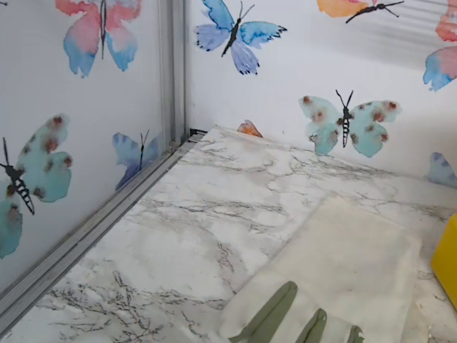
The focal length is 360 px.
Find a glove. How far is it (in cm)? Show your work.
Location: (317, 315)
Endpoints: (245, 285), (400, 342)
Span in the image = √((400 - 245)² + (342 - 285)²) = 165 px
Real span ≈ 14.3 cm
Depth = focal length × real span / span in the image = 360 × 14.3 / 165 = 31.2 cm
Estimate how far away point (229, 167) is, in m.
0.508
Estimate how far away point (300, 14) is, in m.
0.497
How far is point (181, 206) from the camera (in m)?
0.425
